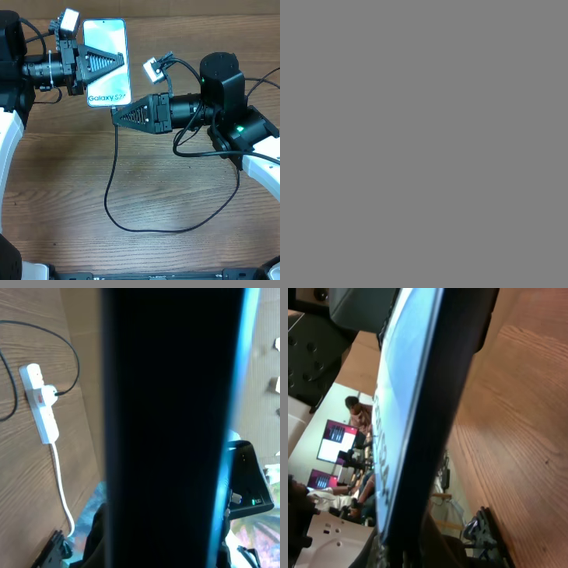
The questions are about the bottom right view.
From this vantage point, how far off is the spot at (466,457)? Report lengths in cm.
around 73.1 cm
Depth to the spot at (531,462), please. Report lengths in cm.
around 49.5 cm
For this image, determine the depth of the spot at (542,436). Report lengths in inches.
around 19.3 in
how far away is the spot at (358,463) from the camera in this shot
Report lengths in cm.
around 245.7 cm
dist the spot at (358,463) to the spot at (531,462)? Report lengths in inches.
around 85.5 in
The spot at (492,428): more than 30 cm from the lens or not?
yes
